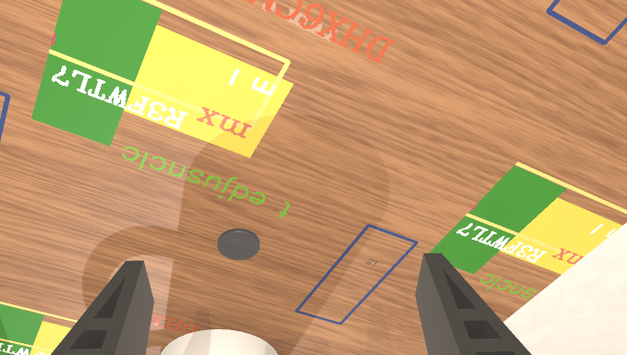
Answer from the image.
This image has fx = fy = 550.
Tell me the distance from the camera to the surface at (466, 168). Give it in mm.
226 millimeters
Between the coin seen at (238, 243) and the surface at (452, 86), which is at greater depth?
The coin seen at (238, 243)
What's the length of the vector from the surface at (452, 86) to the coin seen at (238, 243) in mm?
113 millimeters
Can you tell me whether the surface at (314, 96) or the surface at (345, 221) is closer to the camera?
The surface at (314, 96)
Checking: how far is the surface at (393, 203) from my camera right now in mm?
236 millimeters
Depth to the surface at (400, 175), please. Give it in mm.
226 millimeters
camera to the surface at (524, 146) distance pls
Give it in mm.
221 millimeters
